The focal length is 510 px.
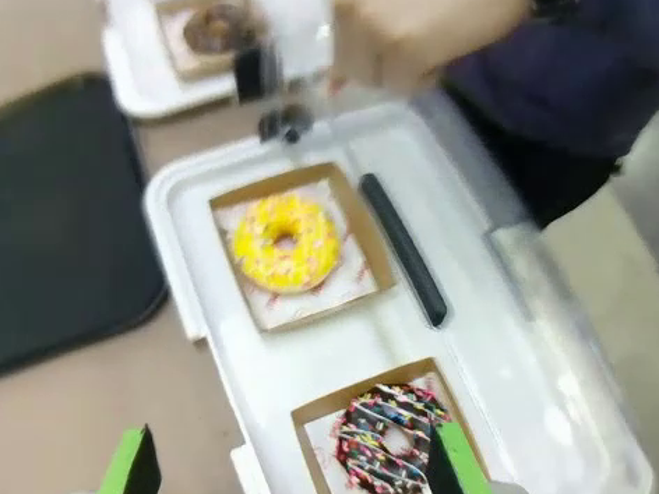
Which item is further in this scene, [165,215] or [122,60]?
[122,60]

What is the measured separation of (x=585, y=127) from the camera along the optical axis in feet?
1.67

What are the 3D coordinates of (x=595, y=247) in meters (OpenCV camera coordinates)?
(0.851, -0.007, 1.464)

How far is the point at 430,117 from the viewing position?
1.743 feet

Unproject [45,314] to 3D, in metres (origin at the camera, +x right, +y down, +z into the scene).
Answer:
(-0.272, 0.062, 0.427)

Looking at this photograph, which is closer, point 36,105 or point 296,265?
point 296,265

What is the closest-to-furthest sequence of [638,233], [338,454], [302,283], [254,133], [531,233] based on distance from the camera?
[338,454] < [302,283] < [531,233] < [254,133] < [638,233]

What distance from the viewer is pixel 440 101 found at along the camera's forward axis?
0.54 meters

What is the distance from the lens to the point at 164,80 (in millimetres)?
557

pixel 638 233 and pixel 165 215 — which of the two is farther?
pixel 638 233

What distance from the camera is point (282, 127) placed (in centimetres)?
47.6

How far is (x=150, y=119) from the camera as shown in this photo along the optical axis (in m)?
0.54

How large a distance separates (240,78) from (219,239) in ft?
0.60

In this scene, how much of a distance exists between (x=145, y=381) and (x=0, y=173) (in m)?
0.32

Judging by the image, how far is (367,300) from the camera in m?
0.45

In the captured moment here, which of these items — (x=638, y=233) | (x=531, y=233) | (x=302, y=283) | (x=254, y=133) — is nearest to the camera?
(x=302, y=283)

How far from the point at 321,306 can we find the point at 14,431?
0.31 metres

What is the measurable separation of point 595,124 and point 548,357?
26.8 cm

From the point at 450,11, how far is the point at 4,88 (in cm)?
59.7

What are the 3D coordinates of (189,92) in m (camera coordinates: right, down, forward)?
(-0.154, -0.172, 0.528)

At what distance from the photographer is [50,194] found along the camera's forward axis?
48.6cm

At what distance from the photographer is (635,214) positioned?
153.7cm

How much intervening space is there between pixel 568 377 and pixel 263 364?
27.8 centimetres
